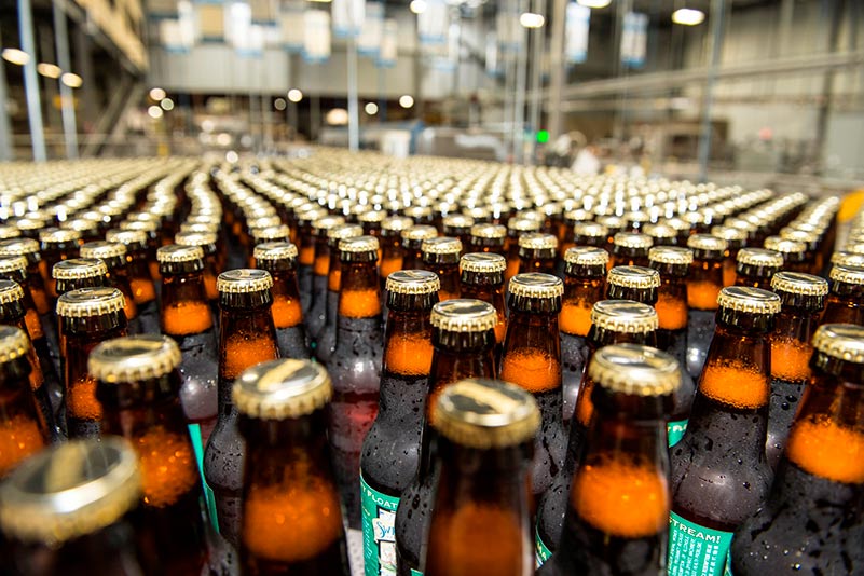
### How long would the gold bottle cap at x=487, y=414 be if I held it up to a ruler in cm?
3.5

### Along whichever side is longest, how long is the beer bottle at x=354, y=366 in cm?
17.8

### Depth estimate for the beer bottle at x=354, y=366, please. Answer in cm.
48.9

